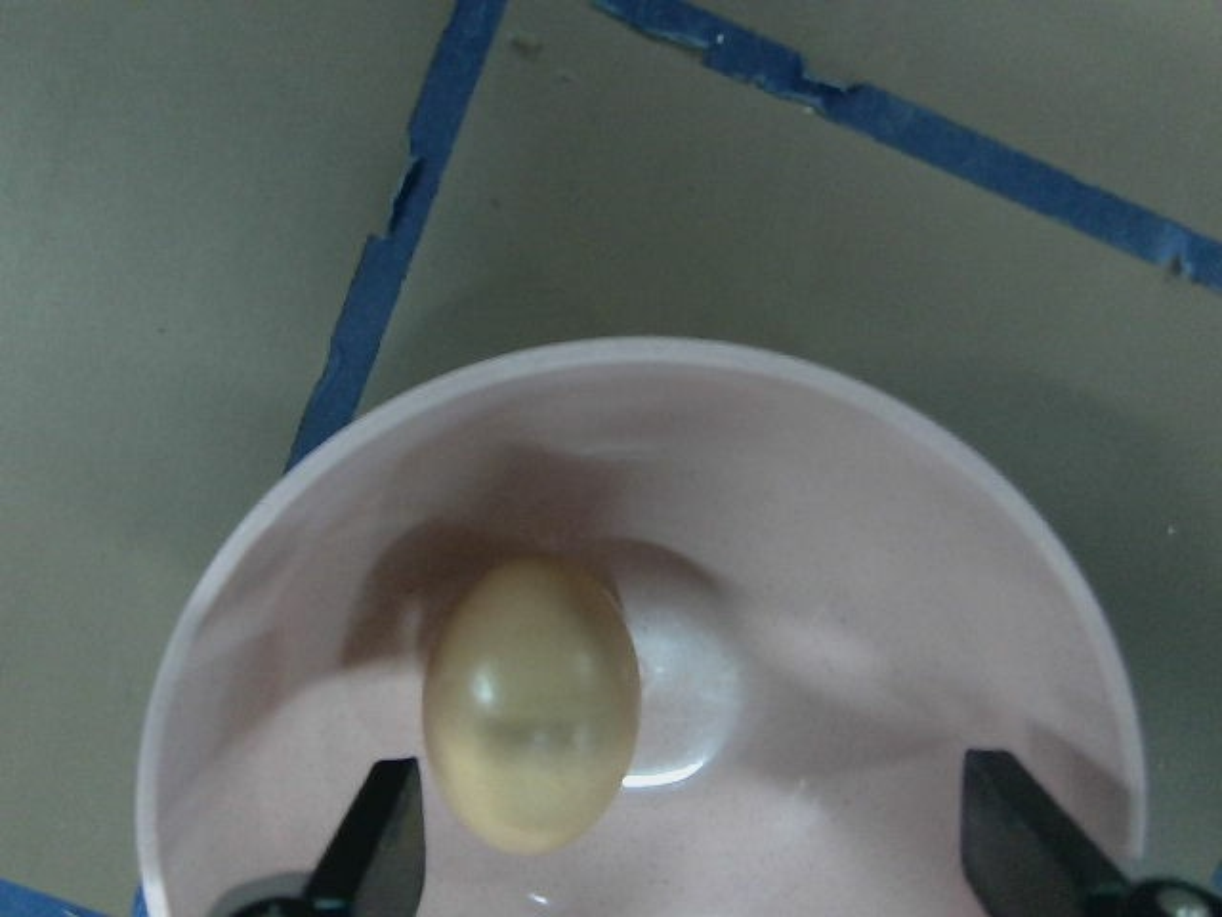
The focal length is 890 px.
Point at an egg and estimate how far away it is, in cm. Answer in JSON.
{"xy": [531, 679], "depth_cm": 15.9}
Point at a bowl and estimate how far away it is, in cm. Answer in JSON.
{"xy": [854, 610], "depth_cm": 18.0}
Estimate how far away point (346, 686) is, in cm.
16.8
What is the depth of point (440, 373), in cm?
18.9
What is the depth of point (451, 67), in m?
0.180
